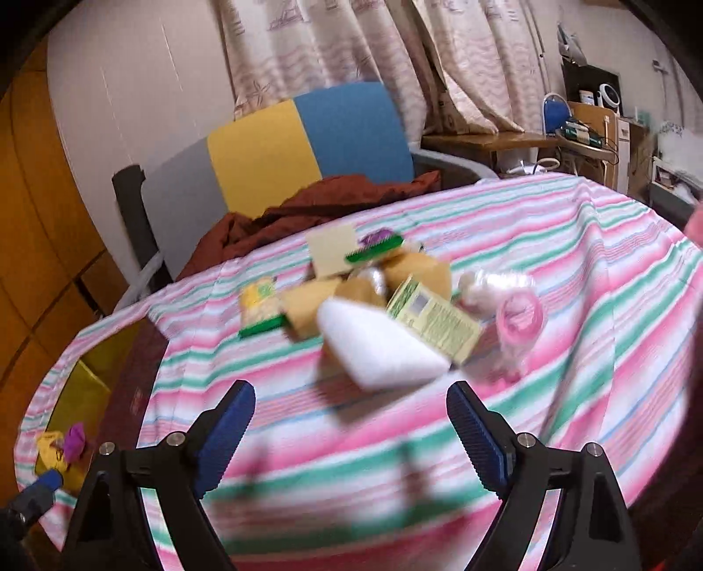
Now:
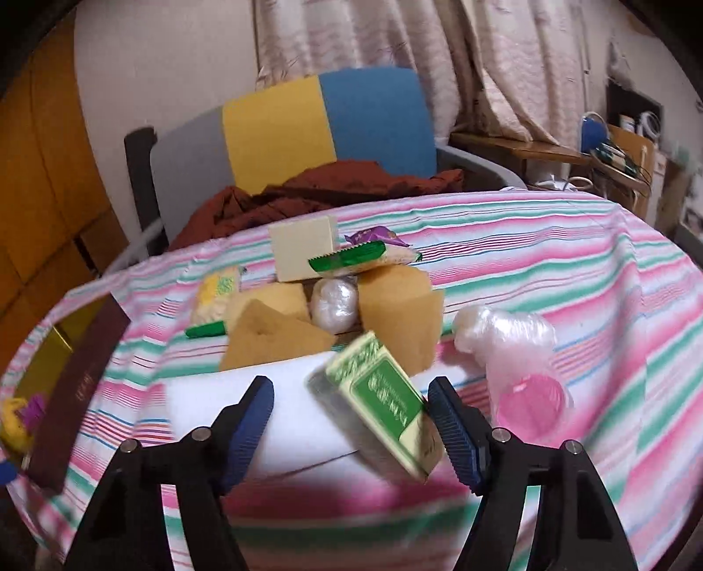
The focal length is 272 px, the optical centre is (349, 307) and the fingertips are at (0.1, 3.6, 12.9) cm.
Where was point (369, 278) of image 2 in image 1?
[392, 264]
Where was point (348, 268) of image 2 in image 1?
[376, 257]
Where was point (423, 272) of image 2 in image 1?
[428, 256]
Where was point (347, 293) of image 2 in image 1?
[379, 276]
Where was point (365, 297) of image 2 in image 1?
[393, 276]
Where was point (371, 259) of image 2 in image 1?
[394, 248]
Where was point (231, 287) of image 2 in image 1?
[271, 291]
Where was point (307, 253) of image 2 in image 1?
[341, 252]
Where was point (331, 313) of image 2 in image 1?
[371, 292]
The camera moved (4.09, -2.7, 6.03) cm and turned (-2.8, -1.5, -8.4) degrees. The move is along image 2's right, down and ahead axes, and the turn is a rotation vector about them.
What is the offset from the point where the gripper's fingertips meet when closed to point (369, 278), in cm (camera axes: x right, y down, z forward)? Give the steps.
Same point in image 1: (392, 264)
Lens distortion: small
With the camera's turn undone = (392, 264) rotated by (2.8, 1.5, 8.4) degrees = (407, 257)
Disparity in x = 407 − 369 = 38 px
Pixels from centre = 407 − 349 = 58 px
Depth = (focal length × move right − pixels from centre × move ahead) ÷ disparity = (272 × 4.09 − 58 × 6.03) ÷ 38 = (1112.48 − 349.74) ÷ 38 = 762.74 ÷ 38 = 20.1 cm
Right of the camera = (x − centre x) × depth ÷ focal length = (369 − 349) × 20.1 ÷ 272 = 1.5 cm
Down from the camera = (y − centre y) × depth ÷ focal length = (278 − 307) × 20.1 ÷ 272 = -2.1 cm
From the fingertips = (right, down, depth) − fingertips = (1.5, -2.1, 20.1) − (0.1, 3.6, 12.9) = (1.4, -5.7, 7.2) cm
Between the fingers? no
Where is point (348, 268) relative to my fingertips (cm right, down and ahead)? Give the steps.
Same point in image 1: (376, 257)
Lens distortion: small
With the camera's turn undone = (376, 257) rotated by (2.8, 1.5, 8.4) degrees = (392, 248)
Disparity in x = 392 − 348 = 44 px
Pixels from centre = 392 − 349 = 43 px
Depth = (focal length × move right − pixels from centre × move ahead) ÷ disparity = (272 × 4.09 − 43 × 6.03) ÷ 44 = (1112.48 − 259.29) ÷ 44 = 853.19 ÷ 44 = 19.4 cm
Right of the camera = (x − centre x) × depth ÷ focal length = (348 − 349) × 19.4 ÷ 272 = -0.1 cm
Down from the camera = (y − centre y) × depth ÷ focal length = (268 − 307) × 19.4 ÷ 272 = -2.8 cm
From the fingertips = (right, down, depth) − fingertips = (-0.1, -2.8, 19.4) − (0.1, 3.6, 12.9) = (-0.2, -6.4, 6.5) cm
Between the fingers? no
